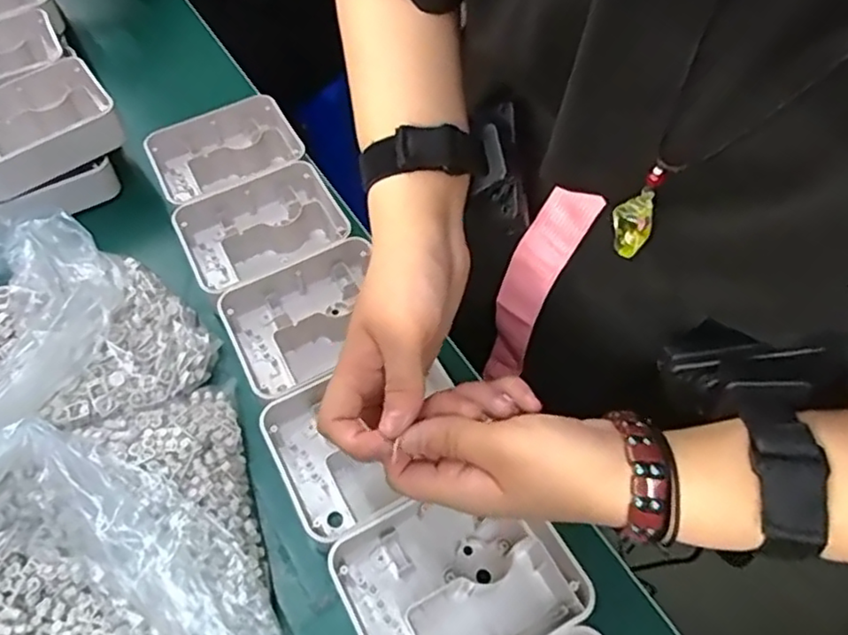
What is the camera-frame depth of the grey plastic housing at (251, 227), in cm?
52.9
